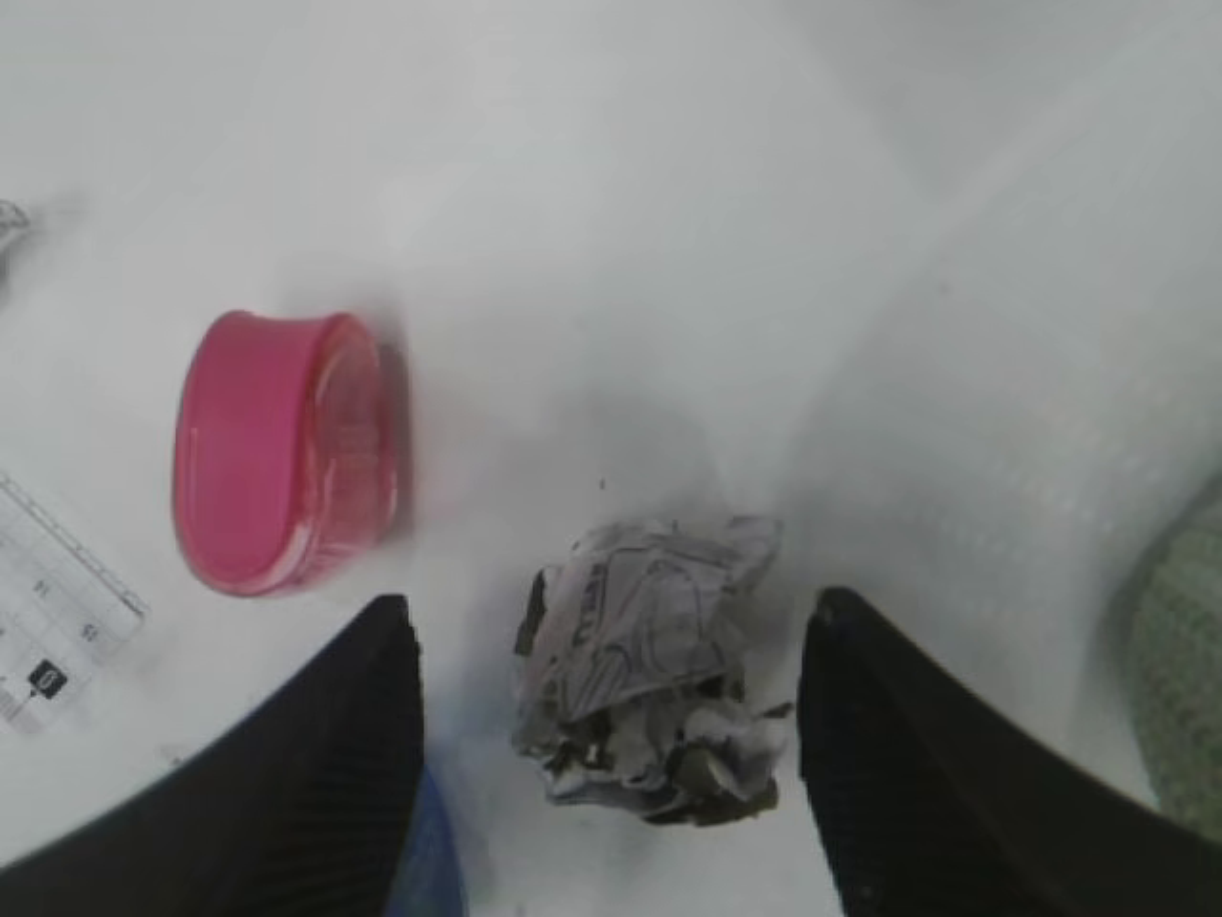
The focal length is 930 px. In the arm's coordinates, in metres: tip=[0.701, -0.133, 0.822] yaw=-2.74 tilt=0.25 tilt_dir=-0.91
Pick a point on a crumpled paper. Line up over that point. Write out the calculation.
Crumpled paper: at (650, 669)
Spot straight below the gripper: (607, 602)
Error right in the picture ≈ 0.006 m
Error up in the picture ≈ -0.006 m
Picture right, in the arm's axes = (cos(yaw), sin(yaw)) = (cos(-2.74), sin(-2.74)) = (-0.920, -0.391)
Picture up, in the arm's axes = (-sin(yaw), cos(yaw)) = (0.391, -0.920)
Move = error right · picture right + error up · picture up = 0.006 · (-0.920, -0.391) + (-0.006) · (0.391, -0.920) = (-0.008, 0.003) m
Target = tip + move = (0.701, -0.133) + (-0.008, 0.003) = (0.693, -0.130) m
Length of the move = √((-0.008)² + 0.003²) = 0.009 m
Lined up to begin with (within 0.02 m)? 0.009 < 0.02, so yes
